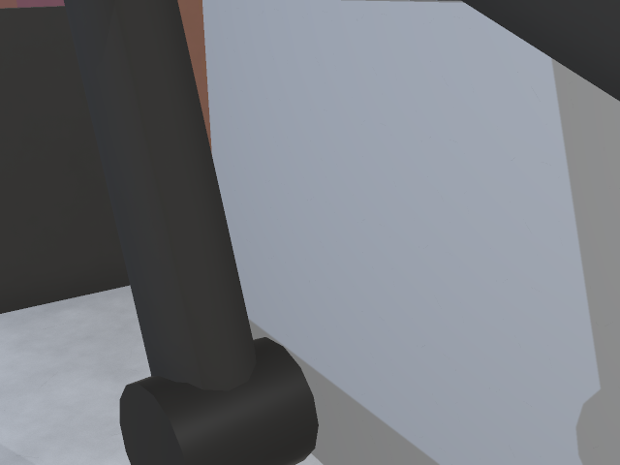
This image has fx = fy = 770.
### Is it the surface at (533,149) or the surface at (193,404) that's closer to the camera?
the surface at (193,404)

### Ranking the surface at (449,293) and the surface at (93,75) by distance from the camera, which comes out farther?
the surface at (449,293)

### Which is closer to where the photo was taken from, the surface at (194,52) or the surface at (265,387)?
the surface at (265,387)

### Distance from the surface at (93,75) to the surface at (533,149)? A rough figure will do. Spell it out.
twenty-six centimetres

